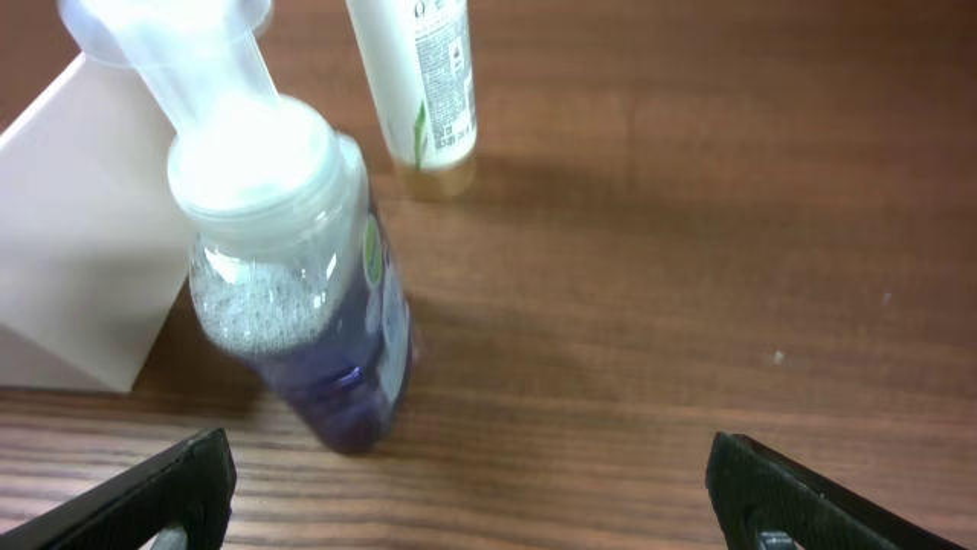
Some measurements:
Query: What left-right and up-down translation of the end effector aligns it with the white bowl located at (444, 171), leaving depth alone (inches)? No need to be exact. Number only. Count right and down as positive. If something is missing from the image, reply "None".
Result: None
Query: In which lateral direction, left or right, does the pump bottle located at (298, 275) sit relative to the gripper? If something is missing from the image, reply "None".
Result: left
